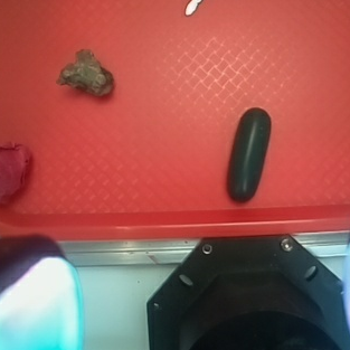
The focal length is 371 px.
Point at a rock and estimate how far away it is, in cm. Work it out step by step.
Location: (86, 73)
Edges: (67, 65), (113, 80)
Span in pixels = √((113 - 67)² + (80 - 65)²) = 48 px
Actual span ≈ 3.5 cm
Distance from the camera = focal length × actual span / span in pixels = 371 × 3.5 / 48 = 27.1 cm
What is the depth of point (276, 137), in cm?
29.2
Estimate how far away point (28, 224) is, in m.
0.276
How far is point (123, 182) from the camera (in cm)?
29.0
